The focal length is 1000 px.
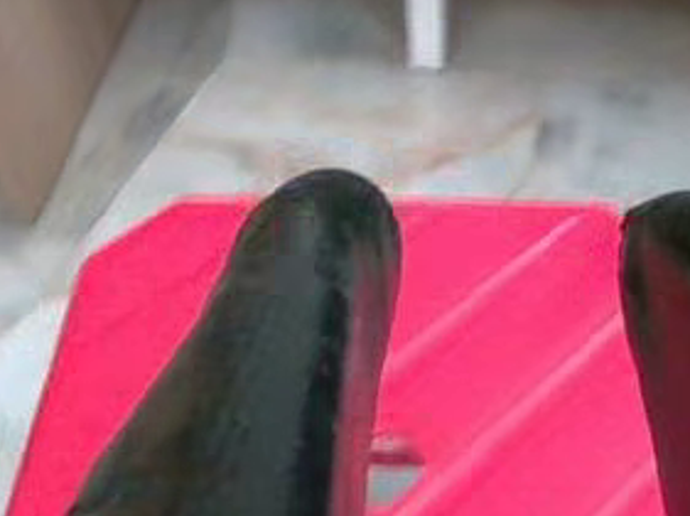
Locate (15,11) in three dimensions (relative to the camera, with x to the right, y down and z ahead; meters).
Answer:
(-0.311, -0.236, 0.983)

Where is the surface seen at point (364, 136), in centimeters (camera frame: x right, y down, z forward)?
(2.1, -13.6, 111.1)

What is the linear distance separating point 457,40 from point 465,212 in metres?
0.805

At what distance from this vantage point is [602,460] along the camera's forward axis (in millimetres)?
355

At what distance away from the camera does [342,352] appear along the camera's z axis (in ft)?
0.225

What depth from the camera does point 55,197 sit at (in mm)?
1087

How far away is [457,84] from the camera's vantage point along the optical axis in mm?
1149

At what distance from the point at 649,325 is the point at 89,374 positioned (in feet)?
1.116

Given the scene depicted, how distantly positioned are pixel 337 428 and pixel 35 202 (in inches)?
41.17

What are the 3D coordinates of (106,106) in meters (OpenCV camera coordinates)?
(-0.270, -0.173, 1.169)

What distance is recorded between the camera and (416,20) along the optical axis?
1.100 meters

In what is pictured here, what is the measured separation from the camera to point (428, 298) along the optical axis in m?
0.407

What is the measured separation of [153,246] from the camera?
1.445 ft

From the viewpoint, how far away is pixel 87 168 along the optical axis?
1110mm

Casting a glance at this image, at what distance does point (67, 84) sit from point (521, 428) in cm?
85.2

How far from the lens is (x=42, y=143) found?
3.486 ft
